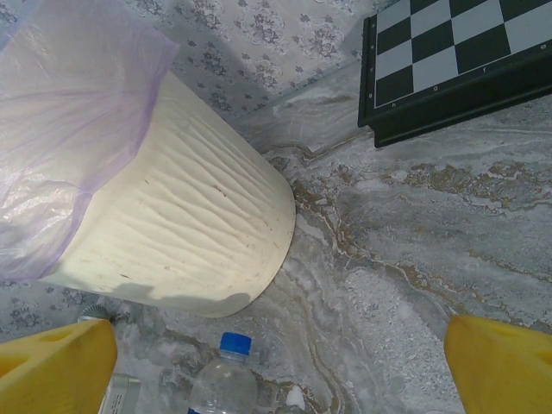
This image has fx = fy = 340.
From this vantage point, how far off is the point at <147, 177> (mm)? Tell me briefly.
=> Maybe 257 mm.
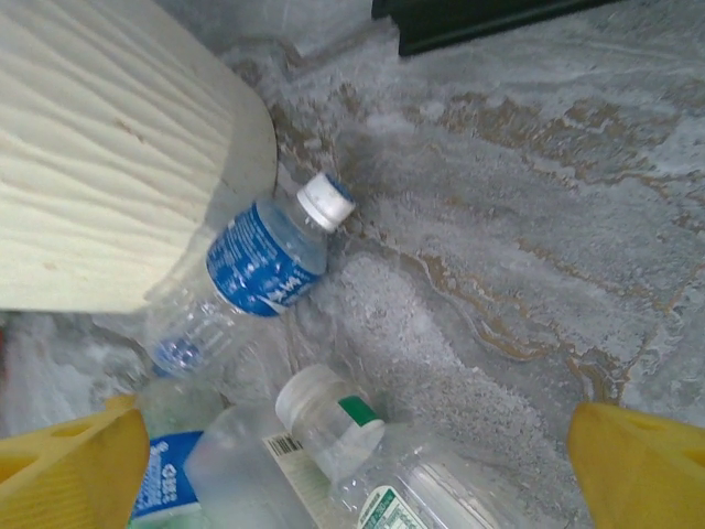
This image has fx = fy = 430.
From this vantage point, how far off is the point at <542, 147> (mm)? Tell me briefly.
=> Maybe 234 mm.
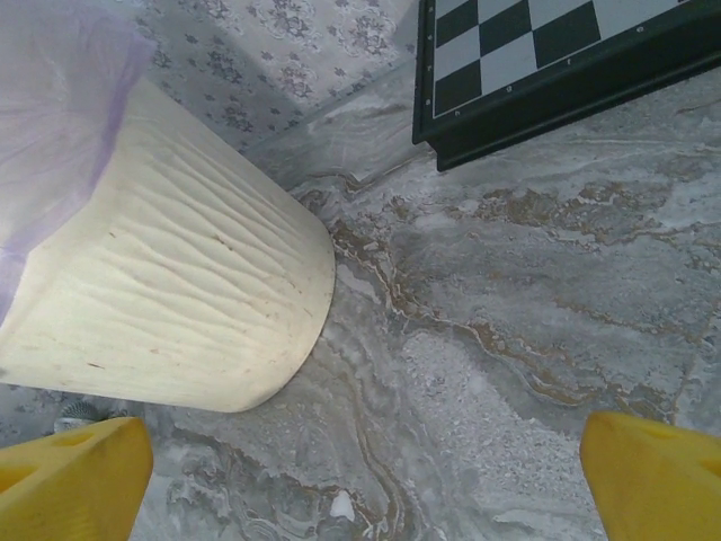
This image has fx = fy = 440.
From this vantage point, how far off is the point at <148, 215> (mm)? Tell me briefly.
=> Maybe 256 mm.
